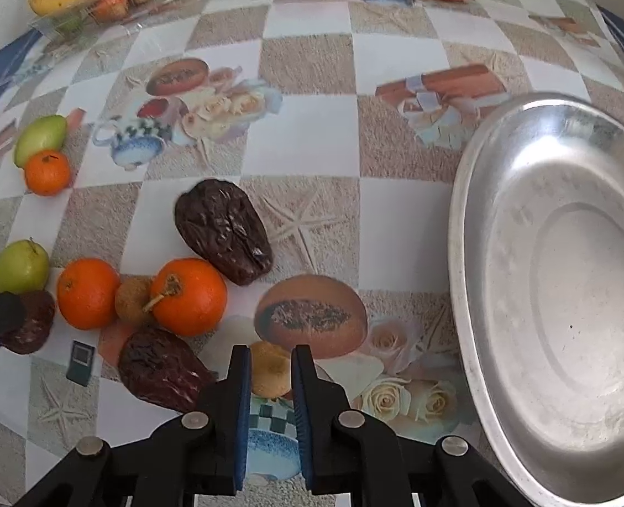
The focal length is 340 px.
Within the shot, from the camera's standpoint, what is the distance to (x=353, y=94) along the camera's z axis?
0.632 ft

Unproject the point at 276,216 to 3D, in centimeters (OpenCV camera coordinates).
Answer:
(-1.8, -1.9, 17.2)

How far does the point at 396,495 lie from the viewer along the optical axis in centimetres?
5.1

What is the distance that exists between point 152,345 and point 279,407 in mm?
62

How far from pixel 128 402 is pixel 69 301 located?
0.06m

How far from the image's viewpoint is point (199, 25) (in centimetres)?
23.5

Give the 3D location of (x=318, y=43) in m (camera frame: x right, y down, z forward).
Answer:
(0.009, -0.148, 0.208)

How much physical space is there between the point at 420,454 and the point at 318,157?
152 millimetres

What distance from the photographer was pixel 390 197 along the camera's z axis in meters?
0.17

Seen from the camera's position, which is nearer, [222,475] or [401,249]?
[222,475]

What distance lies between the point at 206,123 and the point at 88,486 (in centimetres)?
20.2

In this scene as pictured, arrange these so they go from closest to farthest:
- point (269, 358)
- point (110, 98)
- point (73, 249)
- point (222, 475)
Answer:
point (222, 475)
point (269, 358)
point (73, 249)
point (110, 98)

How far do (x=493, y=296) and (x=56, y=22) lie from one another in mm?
508

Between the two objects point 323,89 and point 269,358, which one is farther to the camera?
point 323,89

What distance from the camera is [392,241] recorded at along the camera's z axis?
0.16 meters

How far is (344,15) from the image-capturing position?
218 millimetres

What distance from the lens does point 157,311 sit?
13.3 centimetres

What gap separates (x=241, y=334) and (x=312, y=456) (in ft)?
0.30

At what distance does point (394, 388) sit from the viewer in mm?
139

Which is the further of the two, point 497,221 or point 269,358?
point 497,221

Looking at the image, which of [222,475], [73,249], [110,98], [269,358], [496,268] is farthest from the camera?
[110,98]

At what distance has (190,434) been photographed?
0.06 meters

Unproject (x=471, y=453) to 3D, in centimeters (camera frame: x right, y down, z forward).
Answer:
(3.9, 4.5, 6.3)
